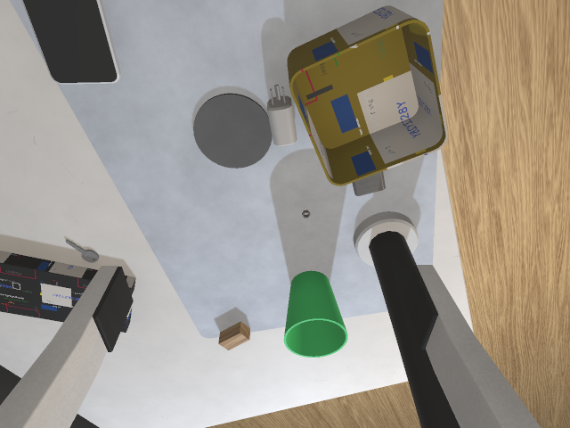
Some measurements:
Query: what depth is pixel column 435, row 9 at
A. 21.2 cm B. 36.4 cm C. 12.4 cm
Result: B
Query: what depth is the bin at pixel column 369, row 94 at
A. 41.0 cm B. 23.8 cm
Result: A
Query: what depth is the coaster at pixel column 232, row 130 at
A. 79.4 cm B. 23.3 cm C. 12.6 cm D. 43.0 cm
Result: D
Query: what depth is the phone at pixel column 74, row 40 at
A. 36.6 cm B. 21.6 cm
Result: A
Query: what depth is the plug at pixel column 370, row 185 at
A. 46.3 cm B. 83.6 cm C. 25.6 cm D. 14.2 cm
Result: A
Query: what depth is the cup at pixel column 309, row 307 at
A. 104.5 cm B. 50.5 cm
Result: B
